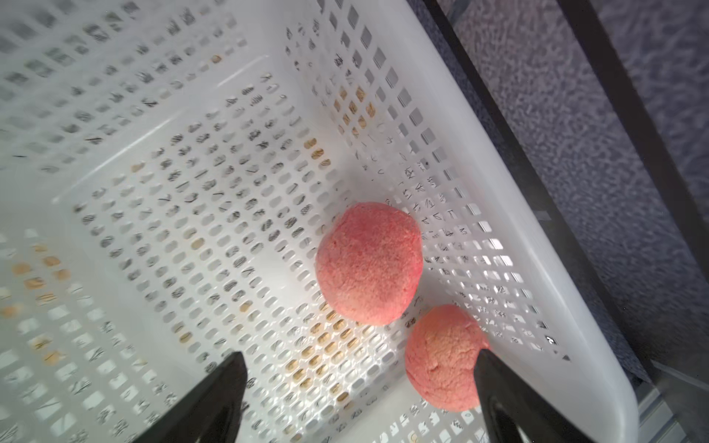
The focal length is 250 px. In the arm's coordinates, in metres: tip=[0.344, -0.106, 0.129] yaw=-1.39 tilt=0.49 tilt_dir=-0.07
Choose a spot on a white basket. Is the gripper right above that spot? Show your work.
White basket: at (129, 79)
Where the gripper would land: (347, 314)
Offset right in the picture ≈ -0.138 m
Offset up in the picture ≈ 0.137 m
Picture right, in the arm's axes = (cos(yaw), sin(yaw)) = (cos(-1.39), sin(-1.39)) = (0.180, -0.984)
Picture up, in the arm's axes = (-sin(yaw), cos(yaw)) = (0.984, 0.180)
Move = offset right × picture right + offset up × picture up = -0.138 × (0.180, -0.984) + 0.137 × (0.984, 0.180) = (0.110, 0.160) m
Target = tip + move = (0.344, -0.106) + (0.110, 0.160) = (0.454, 0.054) m
Length of the move = √(0.110² + 0.160²) = 0.194 m
Lined up (within 0.02 m)? 0.194 ≥ 0.02, so no
